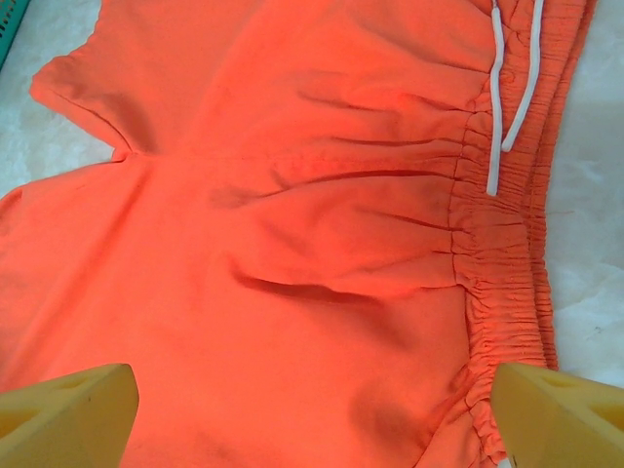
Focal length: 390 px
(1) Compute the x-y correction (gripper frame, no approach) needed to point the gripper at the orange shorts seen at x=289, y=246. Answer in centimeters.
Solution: It's 1.6cm left and 5.1cm down in the gripper's frame.
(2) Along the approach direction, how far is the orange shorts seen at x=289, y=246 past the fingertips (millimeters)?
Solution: The orange shorts seen at x=289, y=246: 175mm.
